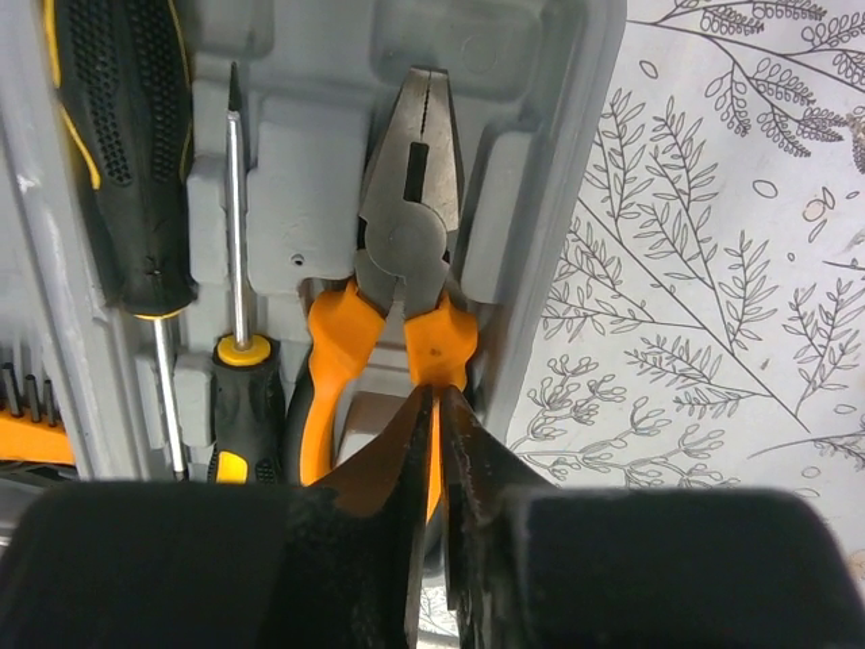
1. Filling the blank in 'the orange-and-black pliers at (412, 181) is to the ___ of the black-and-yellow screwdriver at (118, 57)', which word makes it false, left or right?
left
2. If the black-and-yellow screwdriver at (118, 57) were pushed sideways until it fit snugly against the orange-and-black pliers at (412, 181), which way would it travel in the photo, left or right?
right
